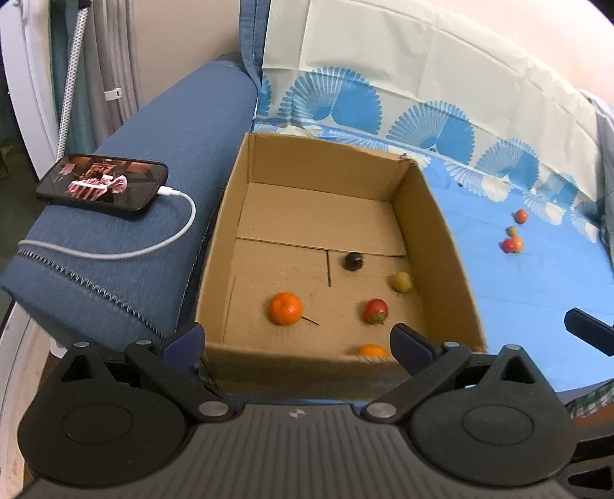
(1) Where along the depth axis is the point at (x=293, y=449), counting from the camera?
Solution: Approximately 4.7 centimeters
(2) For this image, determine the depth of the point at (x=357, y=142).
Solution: Approximately 65.6 centimeters
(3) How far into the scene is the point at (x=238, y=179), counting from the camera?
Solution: Approximately 37.1 centimeters
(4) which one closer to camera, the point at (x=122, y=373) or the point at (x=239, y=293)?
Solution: The point at (x=122, y=373)
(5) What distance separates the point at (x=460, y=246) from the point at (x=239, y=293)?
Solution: Approximately 43.6 centimeters
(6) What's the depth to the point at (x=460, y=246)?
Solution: Approximately 51.1 centimeters
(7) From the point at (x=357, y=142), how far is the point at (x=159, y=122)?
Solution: Approximately 47.1 centimeters
